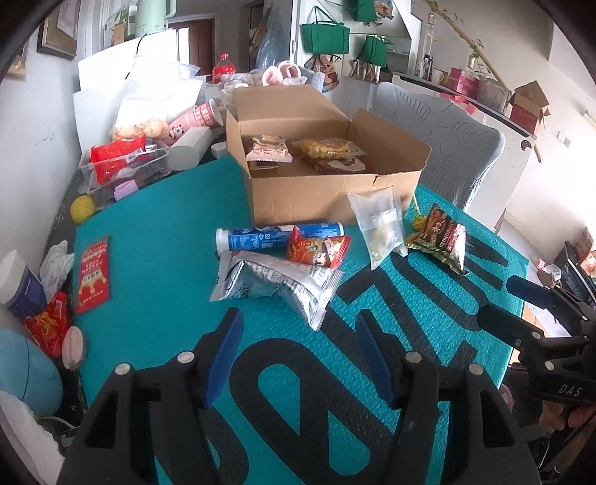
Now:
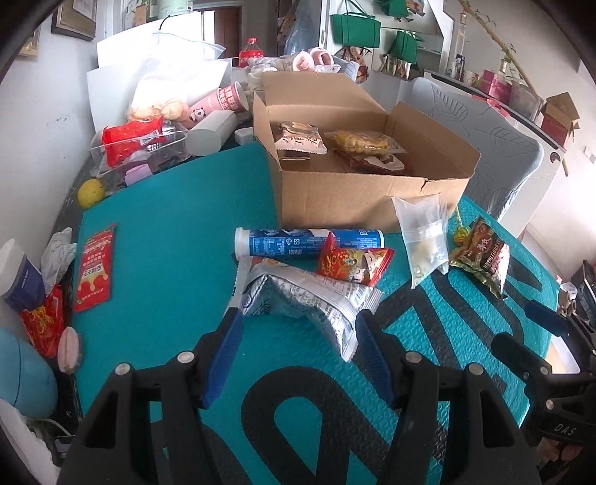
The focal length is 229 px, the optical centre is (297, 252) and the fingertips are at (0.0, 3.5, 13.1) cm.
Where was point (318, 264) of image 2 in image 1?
[286, 253]
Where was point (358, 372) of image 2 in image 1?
[328, 340]
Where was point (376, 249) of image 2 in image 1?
[335, 237]
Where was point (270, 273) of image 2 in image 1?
[245, 259]
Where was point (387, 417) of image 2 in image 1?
[358, 380]
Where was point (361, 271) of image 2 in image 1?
[322, 255]
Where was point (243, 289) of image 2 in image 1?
[225, 276]
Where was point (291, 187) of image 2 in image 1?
[260, 192]
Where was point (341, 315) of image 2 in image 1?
[305, 289]
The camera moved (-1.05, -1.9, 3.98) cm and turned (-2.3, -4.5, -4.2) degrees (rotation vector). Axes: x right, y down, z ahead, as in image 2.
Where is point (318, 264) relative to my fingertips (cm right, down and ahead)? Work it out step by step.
In image 1: (286, 253)
Lens distortion: small
With the camera's turn undone = (286, 253) rotated by (2.3, 4.5, 4.2) degrees = (304, 244)
Shift in y = 244 - 264 = -20 px
Pixels from centre = 244 - 252 = -8 px
Depth = (focal length * move down - pixels from centre * move ahead) / shift = (229 * (-1.9) - (-8) * 3.98) / (-20) = (-435.1 - (-31.84)) / (-20) = -403.26 / (-20) = 20.2 cm
Right of the camera = (x - centre x) * depth / focal length = (318 - 297) * 20.2 / 229 = 1.9 cm
Down from the camera = (y - centre y) * depth / focal length = (264 - 252) * 20.2 / 229 = 1.1 cm
From the fingertips = (right, down, depth) - fingertips = (1.9, 1.1, 20.2) - (0.0, 3.5, 13.1) = (1.9, -2.4, 7.1) cm
If I closed now, would that point be between the fingertips? no
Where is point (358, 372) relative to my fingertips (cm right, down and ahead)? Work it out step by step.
In image 1: (328, 340)
Lens distortion: too large to triangulate
Depth by eye ~ 15.9 cm
Right of the camera ~ 4.9 cm
Down from the camera ~ 9.5 cm
From the fingertips = (right, down, depth) - fingertips = (4.9, 9.5, 15.9) - (0.0, 3.5, 13.1) = (4.9, 6.0, 2.8) cm
If I closed now, would that point be between the fingertips? no
